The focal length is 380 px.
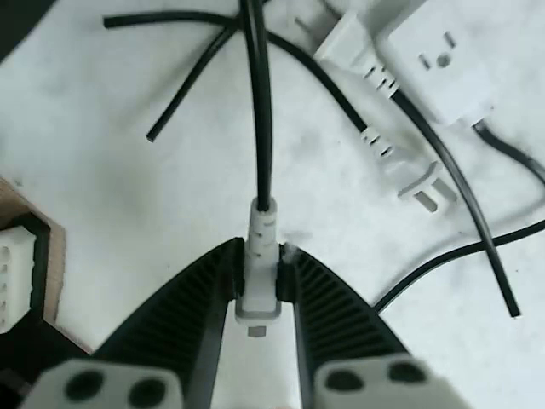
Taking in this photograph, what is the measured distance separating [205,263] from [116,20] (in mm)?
101

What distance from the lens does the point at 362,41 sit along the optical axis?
0.522ft

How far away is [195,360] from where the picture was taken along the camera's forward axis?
0.270 ft

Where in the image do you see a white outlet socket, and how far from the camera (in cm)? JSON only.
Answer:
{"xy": [438, 60], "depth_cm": 15.4}

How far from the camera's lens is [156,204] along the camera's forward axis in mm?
197

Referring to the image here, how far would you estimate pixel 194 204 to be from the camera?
19.7 centimetres

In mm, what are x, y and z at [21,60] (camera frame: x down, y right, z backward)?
(-66, -118, -174)

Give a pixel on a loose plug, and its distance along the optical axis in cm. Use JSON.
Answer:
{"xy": [414, 187], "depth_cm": 17.9}

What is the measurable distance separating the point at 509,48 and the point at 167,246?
19.0 centimetres

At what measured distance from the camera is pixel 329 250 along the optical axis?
205 mm

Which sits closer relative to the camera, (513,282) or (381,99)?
(381,99)

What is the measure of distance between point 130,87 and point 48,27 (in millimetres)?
42

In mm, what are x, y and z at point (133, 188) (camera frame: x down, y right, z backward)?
(-8, -74, -194)

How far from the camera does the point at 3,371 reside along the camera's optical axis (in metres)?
0.223

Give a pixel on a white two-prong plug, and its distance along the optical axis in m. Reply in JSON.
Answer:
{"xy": [256, 294], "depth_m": 0.128}

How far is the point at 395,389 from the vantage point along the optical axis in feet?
0.235

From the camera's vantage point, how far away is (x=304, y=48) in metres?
0.172

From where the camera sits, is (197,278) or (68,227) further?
(68,227)

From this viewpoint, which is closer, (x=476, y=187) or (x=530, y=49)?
(x=530, y=49)

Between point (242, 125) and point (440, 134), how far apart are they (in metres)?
0.095
